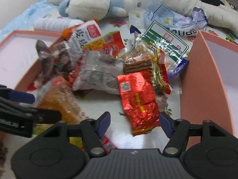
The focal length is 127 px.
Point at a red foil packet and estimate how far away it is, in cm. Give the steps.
Pixel: (138, 98)
Endpoints: (133, 73), (145, 133)
Span in the image = √((145 − 133)² + (133 − 73)²) = 61 px
Actual span ≈ 10.2 cm
Depth = focal length × actual span / span in the image = 127 × 10.2 / 61 = 21.2 cm
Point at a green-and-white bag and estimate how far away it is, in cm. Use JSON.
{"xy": [167, 41], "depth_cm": 26.6}
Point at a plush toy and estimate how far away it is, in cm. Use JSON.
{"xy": [92, 4], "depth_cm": 28.2}
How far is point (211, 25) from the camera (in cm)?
48.2
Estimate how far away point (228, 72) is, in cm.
23.7
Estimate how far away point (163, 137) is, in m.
0.188
